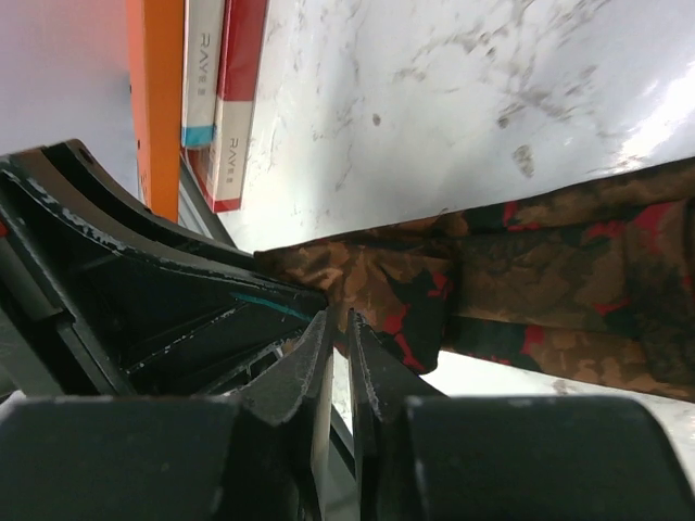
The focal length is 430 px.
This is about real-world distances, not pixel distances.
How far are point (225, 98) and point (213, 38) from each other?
0.035m

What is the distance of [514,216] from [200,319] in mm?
118

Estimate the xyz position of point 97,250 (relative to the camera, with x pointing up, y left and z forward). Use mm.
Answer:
(4, 79, 135)

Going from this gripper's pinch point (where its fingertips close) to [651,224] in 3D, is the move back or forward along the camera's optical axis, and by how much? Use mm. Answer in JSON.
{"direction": "back", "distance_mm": 40}

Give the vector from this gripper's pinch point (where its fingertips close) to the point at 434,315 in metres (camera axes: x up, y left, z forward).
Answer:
(0.001, -0.035, 0.010)

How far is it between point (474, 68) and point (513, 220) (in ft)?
0.182

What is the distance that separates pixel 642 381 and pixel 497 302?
47 mm

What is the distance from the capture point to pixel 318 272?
6.79 inches

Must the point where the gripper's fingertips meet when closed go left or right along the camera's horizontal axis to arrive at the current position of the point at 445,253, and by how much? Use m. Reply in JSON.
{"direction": "right", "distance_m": 0.041}

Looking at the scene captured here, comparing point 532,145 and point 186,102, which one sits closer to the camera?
point 532,145

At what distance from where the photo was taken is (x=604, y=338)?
0.125 m

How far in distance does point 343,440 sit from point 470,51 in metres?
0.258

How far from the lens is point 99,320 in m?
0.137

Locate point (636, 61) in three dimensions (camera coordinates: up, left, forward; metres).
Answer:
(0.053, -0.078, 0.112)

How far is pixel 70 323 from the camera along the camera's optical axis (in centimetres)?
13.2

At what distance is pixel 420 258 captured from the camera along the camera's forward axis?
15.6cm

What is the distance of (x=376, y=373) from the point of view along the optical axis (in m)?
0.089

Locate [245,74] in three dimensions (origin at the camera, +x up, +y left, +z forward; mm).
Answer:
(116, 61, 260)

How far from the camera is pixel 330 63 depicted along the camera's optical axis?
0.208 metres

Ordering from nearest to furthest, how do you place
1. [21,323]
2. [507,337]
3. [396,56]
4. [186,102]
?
[21,323], [507,337], [396,56], [186,102]

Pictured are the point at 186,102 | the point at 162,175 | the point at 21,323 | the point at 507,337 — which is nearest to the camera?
the point at 21,323

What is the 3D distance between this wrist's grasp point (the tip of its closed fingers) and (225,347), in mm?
49

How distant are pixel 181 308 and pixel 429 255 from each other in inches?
3.70

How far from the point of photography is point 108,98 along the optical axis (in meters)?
0.472

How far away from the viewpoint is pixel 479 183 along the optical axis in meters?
0.159

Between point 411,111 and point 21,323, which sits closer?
point 21,323

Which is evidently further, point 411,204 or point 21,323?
point 411,204
